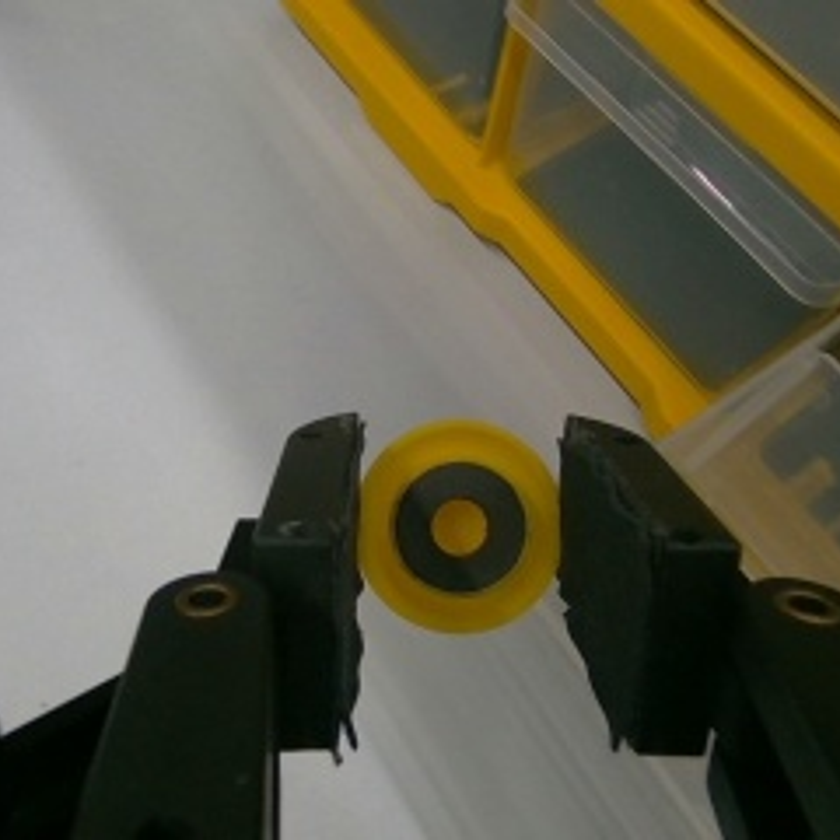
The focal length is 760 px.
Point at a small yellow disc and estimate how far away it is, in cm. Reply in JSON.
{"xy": [460, 505], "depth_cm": 8.8}
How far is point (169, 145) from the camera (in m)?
0.299
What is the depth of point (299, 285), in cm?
27.5
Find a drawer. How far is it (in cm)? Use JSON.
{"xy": [726, 267], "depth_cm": 20.3}
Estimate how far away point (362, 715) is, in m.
0.218
